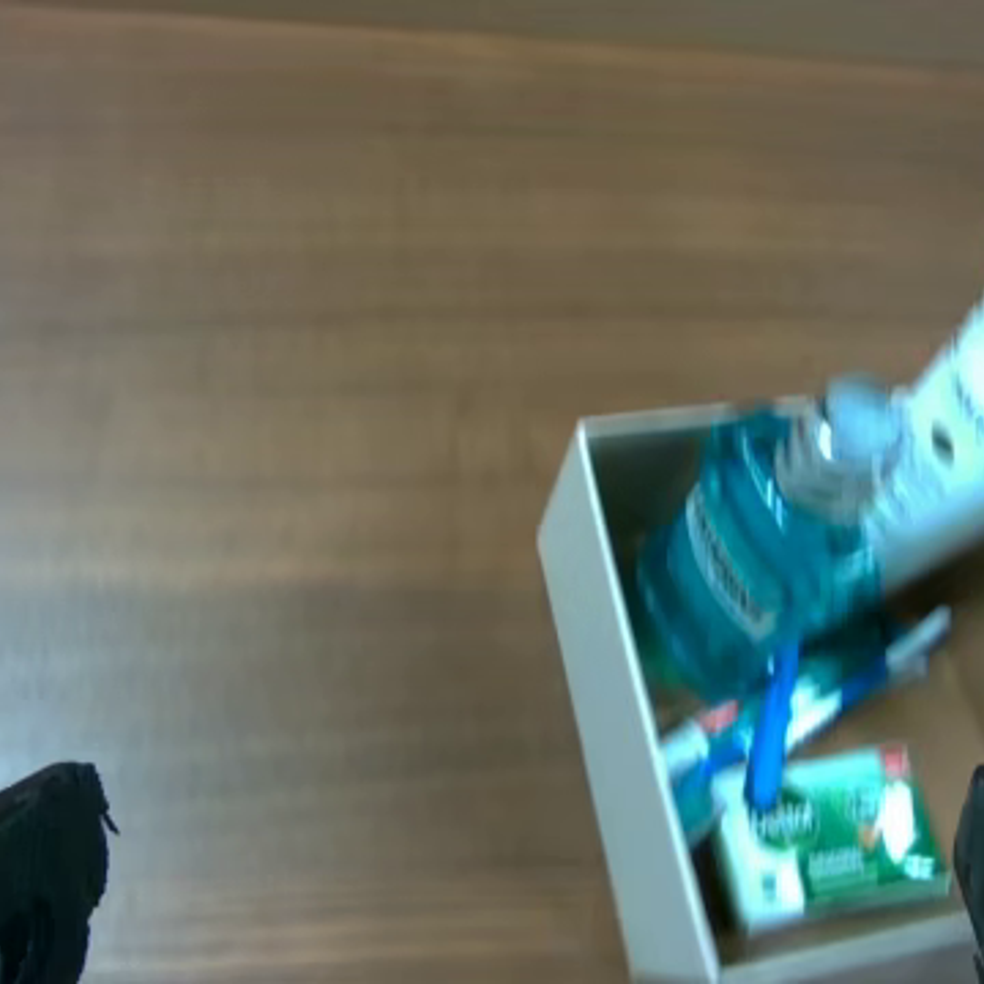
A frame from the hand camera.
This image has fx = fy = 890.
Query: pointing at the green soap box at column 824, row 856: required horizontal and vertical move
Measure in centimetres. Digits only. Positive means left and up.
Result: (-10.9, -19.8)
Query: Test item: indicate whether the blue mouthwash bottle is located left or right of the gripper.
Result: right
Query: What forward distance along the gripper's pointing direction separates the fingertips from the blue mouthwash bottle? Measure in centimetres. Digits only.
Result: 18.1
